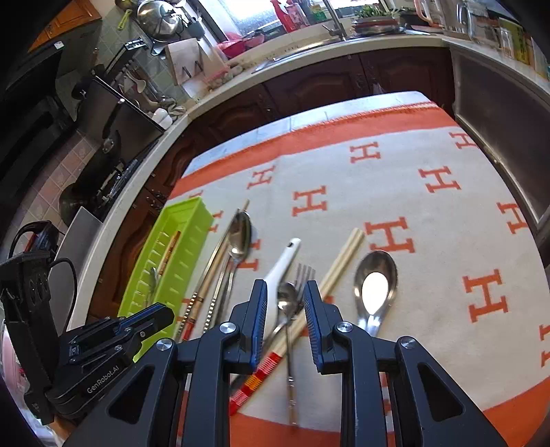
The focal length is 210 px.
Does the green tray at <193, 214> fall at a range of less than 71 centimeters from the camera? Return a boolean. Answer: True
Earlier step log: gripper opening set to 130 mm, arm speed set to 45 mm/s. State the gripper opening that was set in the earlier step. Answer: 130 mm
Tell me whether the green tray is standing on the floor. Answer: No, it's on the table.
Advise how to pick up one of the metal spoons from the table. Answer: Grip it by the handle.
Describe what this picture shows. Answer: A black gripper reaches over a kitchen table with a patterned cloth, where spoons, other utensils and a green tray are laid out, with a counter and hanging pans behind.
